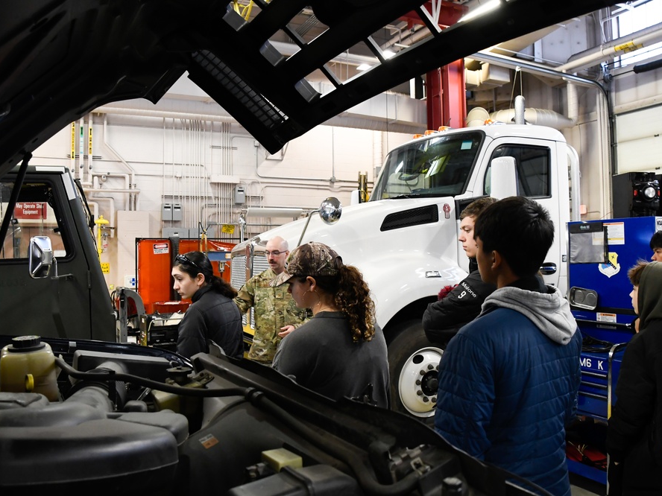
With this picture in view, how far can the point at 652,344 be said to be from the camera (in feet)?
8.91

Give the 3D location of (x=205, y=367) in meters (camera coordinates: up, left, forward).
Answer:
(-0.46, 0.48, 2.10)

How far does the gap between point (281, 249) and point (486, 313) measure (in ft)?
10.5

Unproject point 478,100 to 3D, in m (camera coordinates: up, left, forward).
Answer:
(3.97, -3.97, 14.67)

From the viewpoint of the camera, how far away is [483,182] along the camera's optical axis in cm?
538

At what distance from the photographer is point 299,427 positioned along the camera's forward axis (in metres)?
1.43

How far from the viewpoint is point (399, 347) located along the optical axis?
4641mm

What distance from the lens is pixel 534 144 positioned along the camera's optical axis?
223 inches

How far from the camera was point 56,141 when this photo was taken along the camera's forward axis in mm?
12496

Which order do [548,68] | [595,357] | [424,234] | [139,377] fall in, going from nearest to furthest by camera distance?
[139,377] → [595,357] → [424,234] → [548,68]

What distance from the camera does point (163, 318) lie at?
263 inches

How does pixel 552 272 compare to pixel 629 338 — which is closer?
pixel 629 338

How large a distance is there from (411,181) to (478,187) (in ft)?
2.45

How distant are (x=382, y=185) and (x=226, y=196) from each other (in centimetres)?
819

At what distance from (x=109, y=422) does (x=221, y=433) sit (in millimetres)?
373

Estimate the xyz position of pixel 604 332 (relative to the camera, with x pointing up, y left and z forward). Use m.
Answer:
(-0.72, -2.32, 4.63)

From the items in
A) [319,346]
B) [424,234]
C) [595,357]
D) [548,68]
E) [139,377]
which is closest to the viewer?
[139,377]

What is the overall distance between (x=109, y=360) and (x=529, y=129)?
16.1 ft

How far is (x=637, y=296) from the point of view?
9.68 feet

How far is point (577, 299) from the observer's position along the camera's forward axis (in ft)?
15.5

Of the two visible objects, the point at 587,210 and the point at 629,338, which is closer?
the point at 629,338

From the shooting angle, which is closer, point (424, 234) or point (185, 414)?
point (185, 414)

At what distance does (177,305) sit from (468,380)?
9508 millimetres
